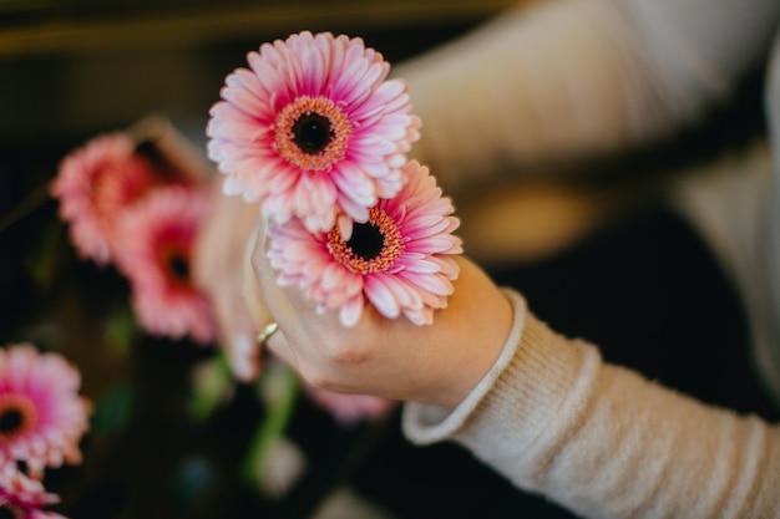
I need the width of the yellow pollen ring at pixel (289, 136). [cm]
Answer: about 3.1 centimeters
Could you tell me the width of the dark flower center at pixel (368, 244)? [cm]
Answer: about 3.1 centimeters
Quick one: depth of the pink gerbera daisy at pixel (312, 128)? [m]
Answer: about 0.401 meters
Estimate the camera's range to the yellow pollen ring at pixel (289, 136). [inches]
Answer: about 15.7 inches
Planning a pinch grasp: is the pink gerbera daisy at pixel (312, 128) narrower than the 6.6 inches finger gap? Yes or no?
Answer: yes
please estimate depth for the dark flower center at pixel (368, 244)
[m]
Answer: about 0.406 meters
